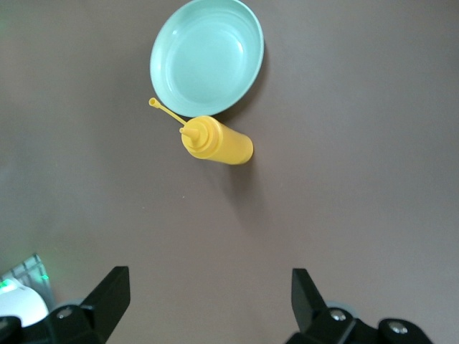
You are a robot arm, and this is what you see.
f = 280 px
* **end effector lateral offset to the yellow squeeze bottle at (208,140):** 12 millimeters left.
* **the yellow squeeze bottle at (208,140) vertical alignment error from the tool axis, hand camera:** 79 millimeters up.
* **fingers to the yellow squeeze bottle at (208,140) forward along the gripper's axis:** 138 millimeters.
